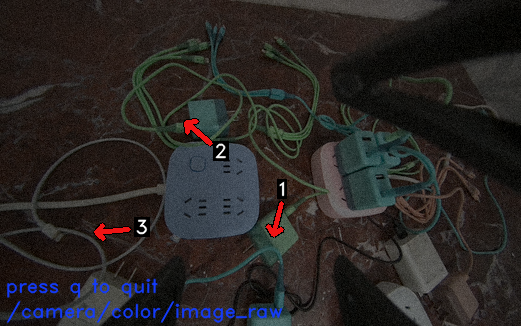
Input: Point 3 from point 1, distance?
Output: roughly 7.2 inches
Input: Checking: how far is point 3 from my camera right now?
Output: Estimated at 7.3 inches.
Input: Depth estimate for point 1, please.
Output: Depth: 8.0 inches.
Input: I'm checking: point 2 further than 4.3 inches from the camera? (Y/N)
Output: Y
